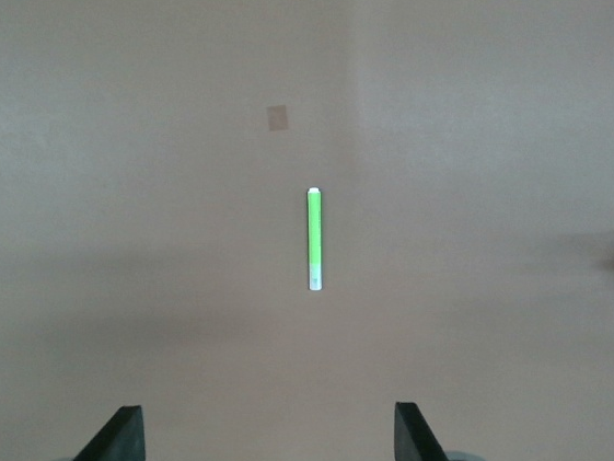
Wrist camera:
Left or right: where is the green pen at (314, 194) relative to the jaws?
right

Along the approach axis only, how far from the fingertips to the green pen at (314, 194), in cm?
about 38.5 cm

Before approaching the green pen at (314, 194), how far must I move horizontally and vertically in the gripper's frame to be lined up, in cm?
right 3.1 cm and up 10.1 cm

